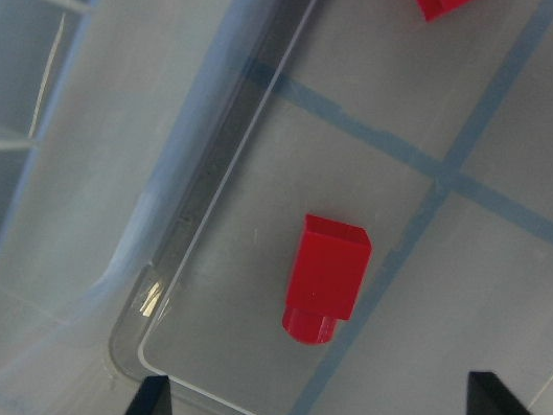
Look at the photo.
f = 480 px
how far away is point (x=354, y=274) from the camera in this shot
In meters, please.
0.217 m
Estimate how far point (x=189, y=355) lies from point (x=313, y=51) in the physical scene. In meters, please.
0.174 m
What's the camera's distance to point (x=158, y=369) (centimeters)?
27.2 cm
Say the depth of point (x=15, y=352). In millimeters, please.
150 mm
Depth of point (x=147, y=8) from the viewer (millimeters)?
115 mm
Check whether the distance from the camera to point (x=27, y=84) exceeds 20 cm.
no
